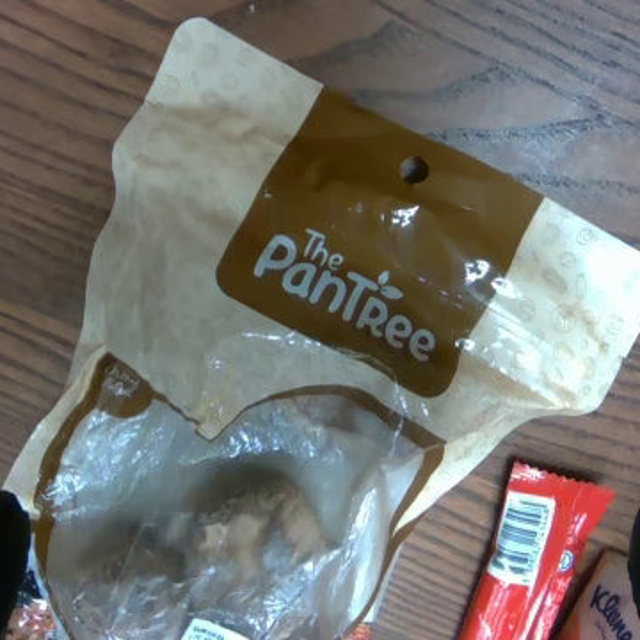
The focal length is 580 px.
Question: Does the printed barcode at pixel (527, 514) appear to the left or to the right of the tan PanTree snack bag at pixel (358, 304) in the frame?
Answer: right

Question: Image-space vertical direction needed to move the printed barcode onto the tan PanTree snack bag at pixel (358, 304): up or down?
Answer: up

